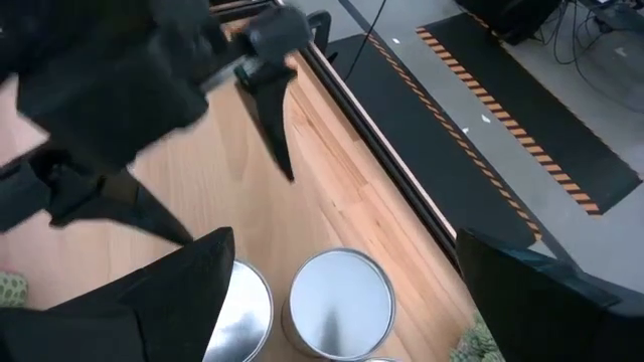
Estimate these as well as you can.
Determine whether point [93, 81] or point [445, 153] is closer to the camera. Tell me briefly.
Point [93, 81], it seems.
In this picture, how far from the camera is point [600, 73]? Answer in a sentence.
I'd estimate 2147 millimeters.
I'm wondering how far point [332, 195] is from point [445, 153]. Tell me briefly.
approx 1302 millimeters
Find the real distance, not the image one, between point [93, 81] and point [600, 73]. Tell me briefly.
About 2898 millimeters, straight-line.
